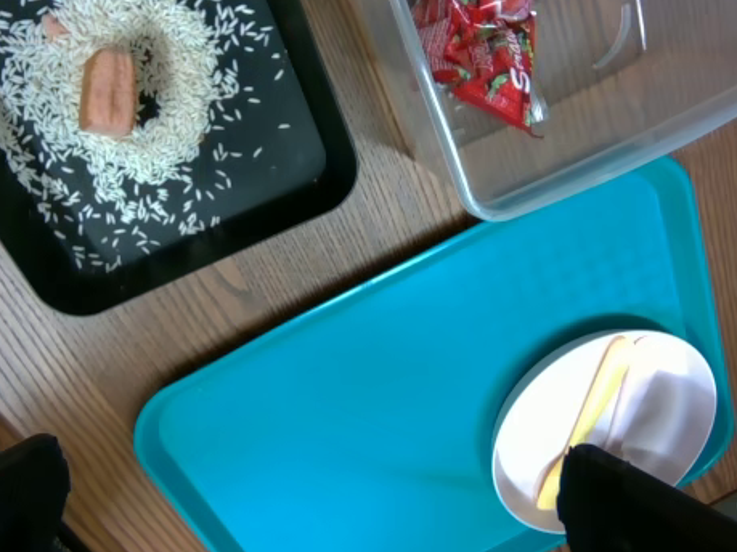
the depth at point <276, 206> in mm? Around 311 millimetres
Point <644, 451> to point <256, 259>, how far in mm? Around 363 millimetres
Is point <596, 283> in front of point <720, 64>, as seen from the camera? No
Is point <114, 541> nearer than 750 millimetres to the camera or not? Yes
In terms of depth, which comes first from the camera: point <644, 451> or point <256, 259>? Point <256, 259>
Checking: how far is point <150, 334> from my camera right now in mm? Around 323 millimetres
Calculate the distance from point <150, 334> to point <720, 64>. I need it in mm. Around 358 millimetres
